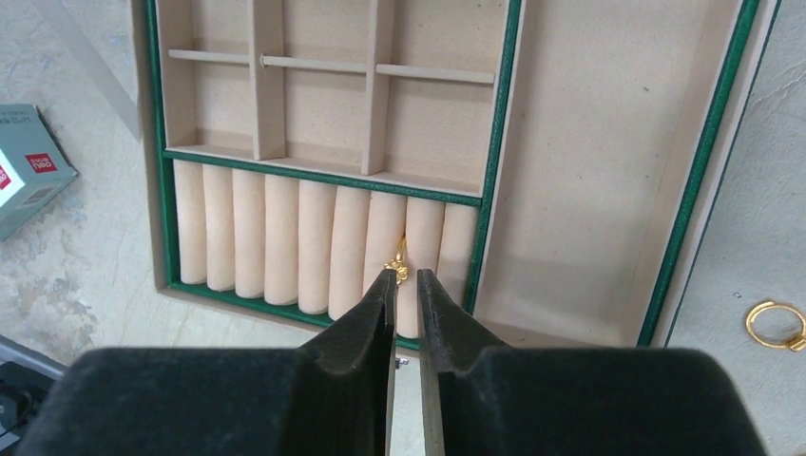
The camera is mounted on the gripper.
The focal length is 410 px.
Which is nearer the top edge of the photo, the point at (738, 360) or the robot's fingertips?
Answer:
The robot's fingertips are nearer the top of the photo than the point at (738, 360).
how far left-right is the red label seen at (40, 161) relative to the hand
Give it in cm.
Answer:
Should be 23.6 cm to the left.
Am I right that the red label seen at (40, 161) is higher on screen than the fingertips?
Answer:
Yes.
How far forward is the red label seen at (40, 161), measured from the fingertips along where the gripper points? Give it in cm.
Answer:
Approx. 11.9 cm.
